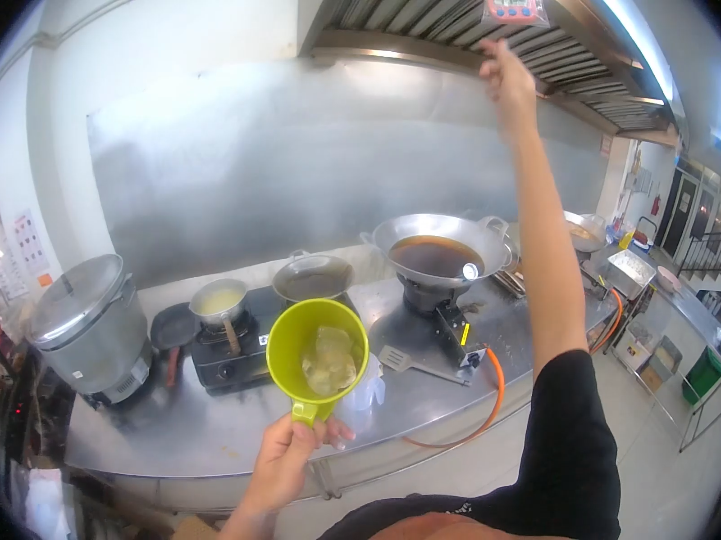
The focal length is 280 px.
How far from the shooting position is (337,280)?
95.4cm

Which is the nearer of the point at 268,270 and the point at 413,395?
the point at 413,395

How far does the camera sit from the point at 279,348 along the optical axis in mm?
224

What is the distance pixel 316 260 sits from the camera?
1.027m

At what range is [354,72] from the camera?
94.0 centimetres

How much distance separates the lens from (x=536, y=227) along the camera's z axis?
0.880 ft

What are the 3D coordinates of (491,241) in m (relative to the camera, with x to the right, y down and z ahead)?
(0.541, -0.121, 1.058)

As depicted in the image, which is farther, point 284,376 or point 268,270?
point 268,270

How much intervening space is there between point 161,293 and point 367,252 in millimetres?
1107

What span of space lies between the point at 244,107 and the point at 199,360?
0.934 meters

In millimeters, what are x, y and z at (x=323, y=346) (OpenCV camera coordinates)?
(-35, 70, 248)

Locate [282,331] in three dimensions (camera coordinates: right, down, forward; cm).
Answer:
(-6.7, 5.3, 22.8)

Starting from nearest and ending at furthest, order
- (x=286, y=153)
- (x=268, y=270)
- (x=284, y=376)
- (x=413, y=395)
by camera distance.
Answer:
(x=284, y=376) → (x=413, y=395) → (x=286, y=153) → (x=268, y=270)

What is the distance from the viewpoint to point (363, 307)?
113.1 centimetres

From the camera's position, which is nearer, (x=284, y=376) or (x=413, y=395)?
(x=284, y=376)

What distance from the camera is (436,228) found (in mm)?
1089

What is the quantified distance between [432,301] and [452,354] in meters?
0.238

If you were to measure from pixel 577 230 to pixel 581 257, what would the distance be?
228 millimetres

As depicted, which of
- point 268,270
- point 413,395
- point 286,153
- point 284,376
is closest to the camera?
point 284,376

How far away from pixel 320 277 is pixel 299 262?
0.143 m

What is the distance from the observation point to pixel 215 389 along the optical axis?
2.467ft

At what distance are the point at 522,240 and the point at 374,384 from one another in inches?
20.11

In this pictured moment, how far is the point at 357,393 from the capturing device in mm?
722
